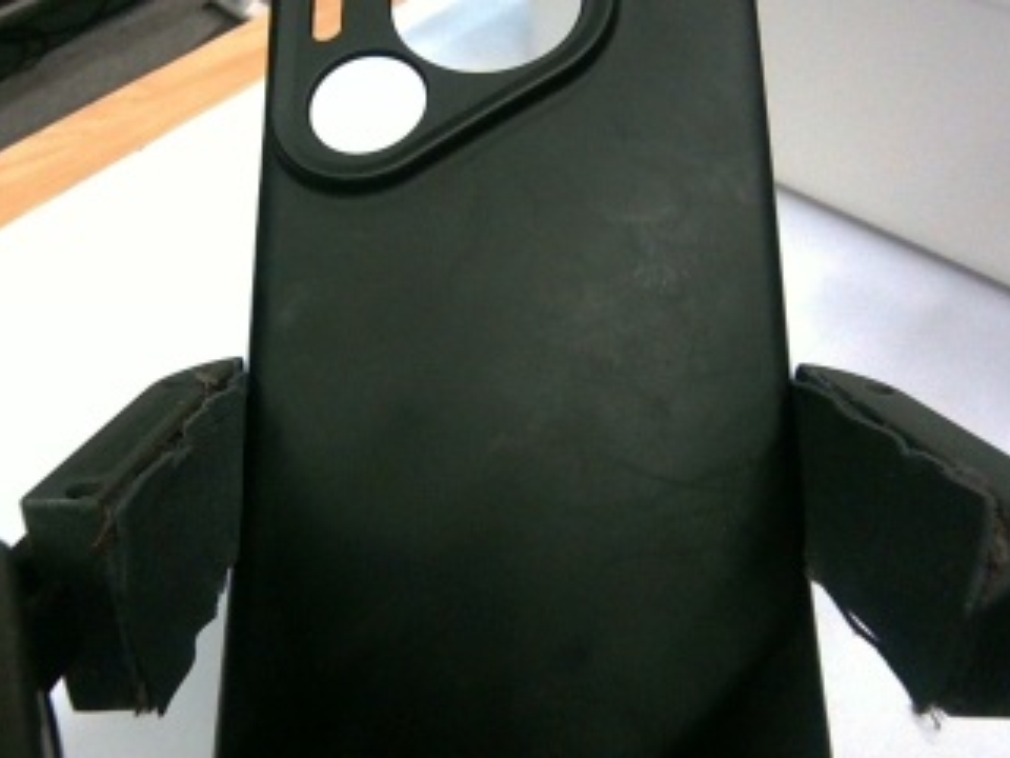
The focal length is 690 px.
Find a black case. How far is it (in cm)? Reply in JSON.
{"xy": [522, 589], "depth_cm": 8.2}
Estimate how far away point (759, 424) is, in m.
0.085
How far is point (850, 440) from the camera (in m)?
0.074
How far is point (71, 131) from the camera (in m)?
0.385
